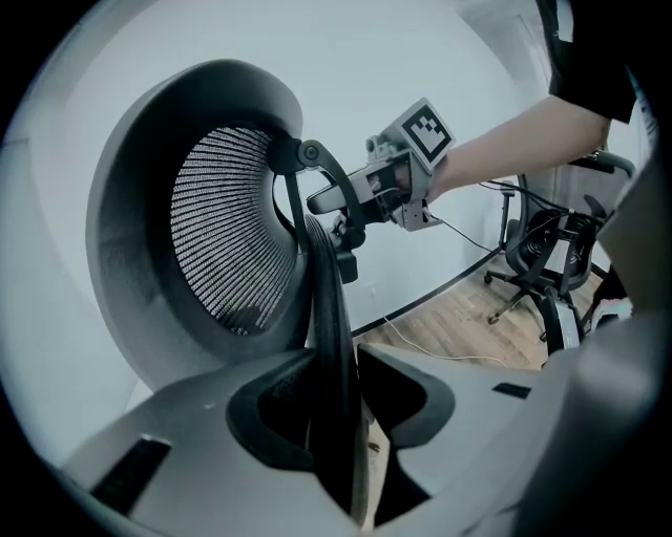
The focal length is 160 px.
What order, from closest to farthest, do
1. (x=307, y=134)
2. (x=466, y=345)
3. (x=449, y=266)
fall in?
(x=307, y=134)
(x=466, y=345)
(x=449, y=266)

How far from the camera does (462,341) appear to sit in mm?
750

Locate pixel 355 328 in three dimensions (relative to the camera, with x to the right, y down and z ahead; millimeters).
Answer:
(139, 423, 1043)

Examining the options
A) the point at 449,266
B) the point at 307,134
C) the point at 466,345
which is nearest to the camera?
the point at 307,134

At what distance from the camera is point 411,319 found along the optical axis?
1.011m

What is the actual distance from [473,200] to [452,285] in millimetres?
638

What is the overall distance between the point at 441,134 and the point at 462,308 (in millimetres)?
1164

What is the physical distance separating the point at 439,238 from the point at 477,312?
0.577 m

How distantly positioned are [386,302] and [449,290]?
55.1 cm

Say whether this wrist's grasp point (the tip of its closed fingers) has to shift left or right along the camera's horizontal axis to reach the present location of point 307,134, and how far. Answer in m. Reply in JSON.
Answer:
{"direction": "left", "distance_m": 0.113}

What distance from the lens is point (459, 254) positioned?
3.094ft

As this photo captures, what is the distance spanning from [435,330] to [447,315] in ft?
0.506

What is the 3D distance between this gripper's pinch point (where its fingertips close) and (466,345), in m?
1.061

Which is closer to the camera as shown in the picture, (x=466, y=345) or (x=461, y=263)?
(x=466, y=345)

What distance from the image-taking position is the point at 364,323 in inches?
40.90

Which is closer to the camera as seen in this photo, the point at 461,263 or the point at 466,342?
the point at 466,342

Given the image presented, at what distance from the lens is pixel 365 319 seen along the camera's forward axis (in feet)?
3.347

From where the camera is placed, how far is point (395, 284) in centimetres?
92.9

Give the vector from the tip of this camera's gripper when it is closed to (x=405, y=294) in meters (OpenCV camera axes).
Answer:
(0.461, 0.124, 0.883)

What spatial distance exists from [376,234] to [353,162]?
13.53 inches

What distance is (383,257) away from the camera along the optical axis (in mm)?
817

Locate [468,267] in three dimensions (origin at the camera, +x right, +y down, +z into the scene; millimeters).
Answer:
(1057, 3, 1036)

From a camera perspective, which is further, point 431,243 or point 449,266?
point 449,266

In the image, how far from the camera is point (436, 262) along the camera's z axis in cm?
92.5

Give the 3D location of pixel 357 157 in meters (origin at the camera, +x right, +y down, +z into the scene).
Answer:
(0.090, -0.444, 0.560)

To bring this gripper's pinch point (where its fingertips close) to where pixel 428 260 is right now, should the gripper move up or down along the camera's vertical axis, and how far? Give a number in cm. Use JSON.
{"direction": "up", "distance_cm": 9.7}

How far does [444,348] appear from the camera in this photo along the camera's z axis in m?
0.770
